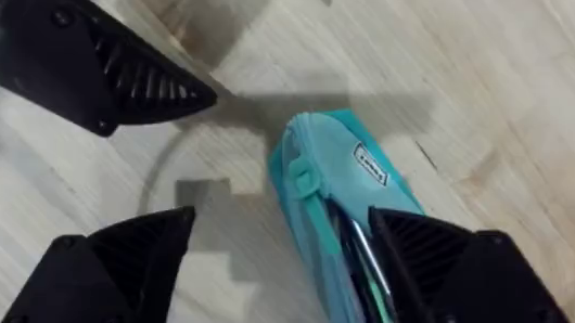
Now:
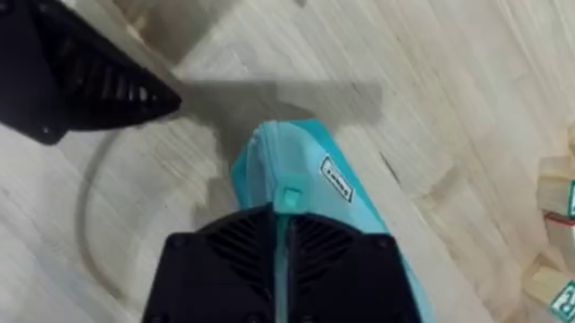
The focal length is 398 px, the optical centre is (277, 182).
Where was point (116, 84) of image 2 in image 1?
[159, 83]
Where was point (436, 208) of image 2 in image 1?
[477, 193]
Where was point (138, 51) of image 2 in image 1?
[180, 58]
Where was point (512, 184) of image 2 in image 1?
[558, 165]
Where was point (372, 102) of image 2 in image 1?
[403, 90]
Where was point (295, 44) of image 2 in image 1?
[324, 40]
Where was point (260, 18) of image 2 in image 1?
[289, 19]
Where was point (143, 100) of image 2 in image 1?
[183, 97]
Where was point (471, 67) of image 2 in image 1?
[504, 48]
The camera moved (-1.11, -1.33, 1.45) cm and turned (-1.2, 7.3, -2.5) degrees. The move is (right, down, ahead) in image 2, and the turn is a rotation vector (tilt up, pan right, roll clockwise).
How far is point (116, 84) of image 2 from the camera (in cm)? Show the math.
Same point in image 1: (159, 83)
Lens distortion: small
Without the rotation = (159, 83) rotated by (1.2, -7.3, 2.5) degrees = (105, 63)
Shift in y = 63 - 84 = -21 px
Pixels from centre = 63 - 182 = -119 px
Depth = (focal length * move down - pixels from centre * move ahead) / shift = (398 * (-1.33) - (-119) * 1.45) / (-21) = (-529.34 - (-172.55)) / (-21) = -356.79 / (-21) = 17.0 cm
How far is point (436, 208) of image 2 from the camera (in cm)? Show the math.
Same point in image 1: (477, 193)
Lens distortion: small
Without the rotation = (477, 193) rotated by (1.2, -7.3, 2.5) degrees = (416, 191)
Shift in x = 416 - 436 = -20 px
Pixels from centre = 416 - 277 = 139 px
Depth = (focal length * move right - pixels from centre * move ahead) / shift = (398 * (-1.11) - 139 * 1.45) / (-20) = (-441.78 - 201.55) / (-20) = -643.33 / (-20) = 32.2 cm
